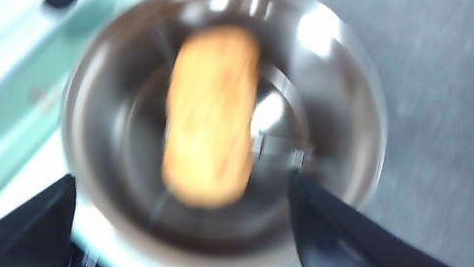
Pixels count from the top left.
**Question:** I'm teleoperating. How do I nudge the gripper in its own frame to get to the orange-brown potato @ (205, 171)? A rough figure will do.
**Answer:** Right: 12 millimetres, then down: 49 millimetres, then forward: 85 millimetres

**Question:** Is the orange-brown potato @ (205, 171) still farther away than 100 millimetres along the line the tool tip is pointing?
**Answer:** No

